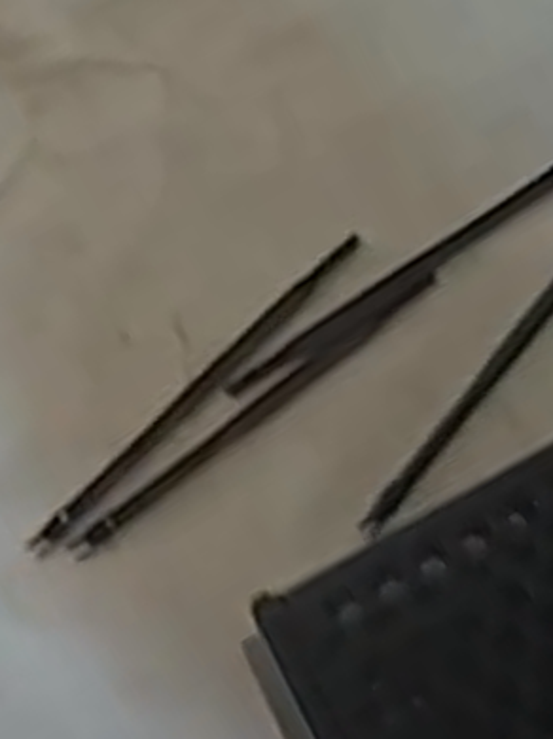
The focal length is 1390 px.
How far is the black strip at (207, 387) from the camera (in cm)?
42.4
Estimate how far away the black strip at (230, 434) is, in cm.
42.2
